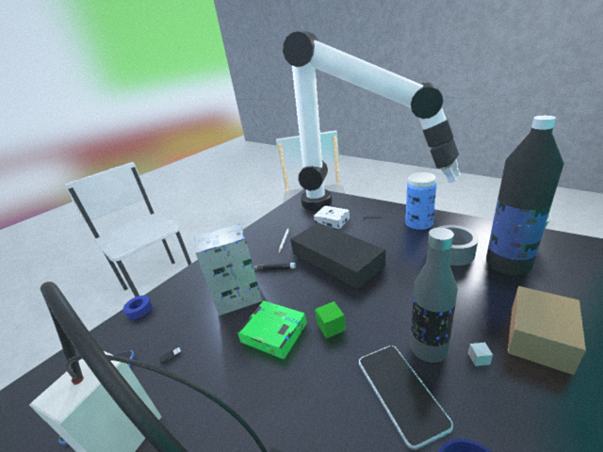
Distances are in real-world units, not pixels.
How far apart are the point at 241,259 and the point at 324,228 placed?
0.278 m

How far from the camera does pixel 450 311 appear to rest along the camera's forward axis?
0.451 m

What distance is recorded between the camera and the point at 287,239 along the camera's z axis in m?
0.889

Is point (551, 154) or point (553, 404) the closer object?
point (553, 404)

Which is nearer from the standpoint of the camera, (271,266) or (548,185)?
(548,185)

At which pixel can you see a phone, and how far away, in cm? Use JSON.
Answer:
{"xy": [405, 398], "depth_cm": 45.3}

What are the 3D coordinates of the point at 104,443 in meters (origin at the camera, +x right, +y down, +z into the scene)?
(-0.256, 0.282, 0.401)

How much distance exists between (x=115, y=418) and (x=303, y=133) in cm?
77.7

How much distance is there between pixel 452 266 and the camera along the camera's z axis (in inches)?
27.42

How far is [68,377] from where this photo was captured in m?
0.402

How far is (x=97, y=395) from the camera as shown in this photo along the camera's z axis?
15.23 inches

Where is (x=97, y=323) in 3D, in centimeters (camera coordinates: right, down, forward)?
(-133.1, 63.6, 201.8)

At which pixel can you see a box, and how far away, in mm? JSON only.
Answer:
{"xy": [546, 330], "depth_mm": 465}

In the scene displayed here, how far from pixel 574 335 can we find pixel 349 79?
725 mm

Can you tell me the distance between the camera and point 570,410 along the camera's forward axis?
0.419 m

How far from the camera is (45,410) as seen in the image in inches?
14.38

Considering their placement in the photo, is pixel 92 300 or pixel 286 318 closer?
pixel 286 318

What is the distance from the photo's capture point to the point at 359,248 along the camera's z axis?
0.723 meters

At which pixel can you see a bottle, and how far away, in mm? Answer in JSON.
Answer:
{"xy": [434, 299], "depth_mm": 438}

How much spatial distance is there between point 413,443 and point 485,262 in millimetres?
445
